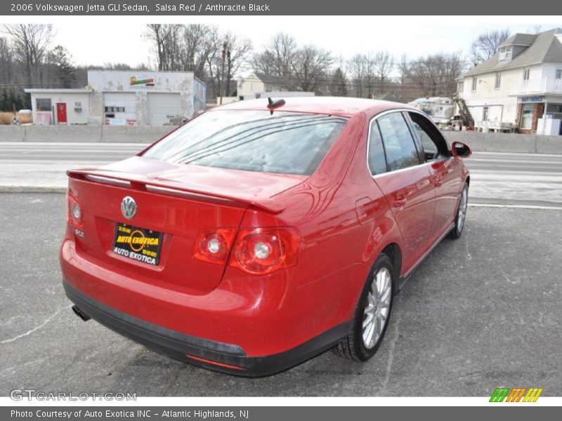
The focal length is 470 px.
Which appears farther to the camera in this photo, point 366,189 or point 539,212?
point 539,212

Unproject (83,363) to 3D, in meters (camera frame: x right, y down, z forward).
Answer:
(-1.27, 0.99, 3.02)

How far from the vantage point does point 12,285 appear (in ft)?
13.8

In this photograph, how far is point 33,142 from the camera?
22875 millimetres

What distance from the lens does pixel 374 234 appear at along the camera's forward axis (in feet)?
9.53

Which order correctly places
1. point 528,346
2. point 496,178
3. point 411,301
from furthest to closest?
point 496,178, point 411,301, point 528,346

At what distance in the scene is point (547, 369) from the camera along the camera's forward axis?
9.92ft

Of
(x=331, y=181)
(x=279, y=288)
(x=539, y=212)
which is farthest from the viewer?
(x=539, y=212)

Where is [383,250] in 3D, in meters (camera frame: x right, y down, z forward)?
(0.68, 0.26, 3.11)

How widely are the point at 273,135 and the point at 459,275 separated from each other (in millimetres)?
2631

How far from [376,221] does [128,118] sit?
42752 millimetres

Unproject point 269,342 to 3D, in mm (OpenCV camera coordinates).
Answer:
(-56, 640, 2262)

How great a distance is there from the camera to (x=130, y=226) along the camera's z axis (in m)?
2.56

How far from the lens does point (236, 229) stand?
7.34ft

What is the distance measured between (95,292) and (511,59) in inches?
2057

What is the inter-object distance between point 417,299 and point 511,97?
4726 cm

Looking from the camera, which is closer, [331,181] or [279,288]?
[279,288]

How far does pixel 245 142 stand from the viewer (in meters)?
3.20

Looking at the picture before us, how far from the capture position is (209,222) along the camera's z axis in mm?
2279

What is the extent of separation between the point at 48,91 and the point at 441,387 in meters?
47.6

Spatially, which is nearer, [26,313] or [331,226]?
[331,226]

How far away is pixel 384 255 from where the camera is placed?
3078mm

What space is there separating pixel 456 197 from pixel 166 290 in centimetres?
391
